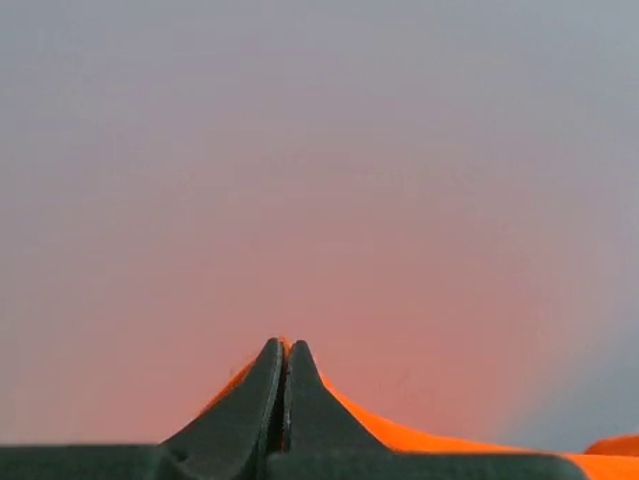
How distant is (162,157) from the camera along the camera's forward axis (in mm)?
323

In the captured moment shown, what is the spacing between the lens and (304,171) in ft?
1.201

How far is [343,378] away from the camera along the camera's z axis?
1.660 ft

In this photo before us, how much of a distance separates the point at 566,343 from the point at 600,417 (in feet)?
0.842

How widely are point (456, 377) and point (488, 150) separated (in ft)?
0.892

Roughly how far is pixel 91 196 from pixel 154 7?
111 millimetres

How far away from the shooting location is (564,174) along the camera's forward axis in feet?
1.528

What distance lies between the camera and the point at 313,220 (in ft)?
1.285

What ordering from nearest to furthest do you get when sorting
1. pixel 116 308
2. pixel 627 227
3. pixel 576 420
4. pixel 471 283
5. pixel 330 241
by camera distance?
pixel 116 308, pixel 330 241, pixel 471 283, pixel 627 227, pixel 576 420

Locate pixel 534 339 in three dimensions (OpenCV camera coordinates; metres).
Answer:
(0.237, 0.110, 0.599)

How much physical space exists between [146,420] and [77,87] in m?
0.277

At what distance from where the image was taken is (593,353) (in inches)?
26.45

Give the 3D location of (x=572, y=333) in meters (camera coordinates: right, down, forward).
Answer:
(0.291, 0.108, 0.624)

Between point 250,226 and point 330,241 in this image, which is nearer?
point 250,226

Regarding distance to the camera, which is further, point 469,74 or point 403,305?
point 403,305

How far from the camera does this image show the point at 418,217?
428 millimetres

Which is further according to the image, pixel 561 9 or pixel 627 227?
pixel 627 227

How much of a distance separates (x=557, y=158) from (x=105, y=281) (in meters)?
0.358

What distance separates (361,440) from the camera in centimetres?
8.0

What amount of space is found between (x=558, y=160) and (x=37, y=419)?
456 mm

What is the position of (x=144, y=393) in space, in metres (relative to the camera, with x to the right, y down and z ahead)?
(-0.139, 0.122, 0.423)

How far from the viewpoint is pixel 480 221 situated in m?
0.457

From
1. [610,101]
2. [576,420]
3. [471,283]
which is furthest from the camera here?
[576,420]
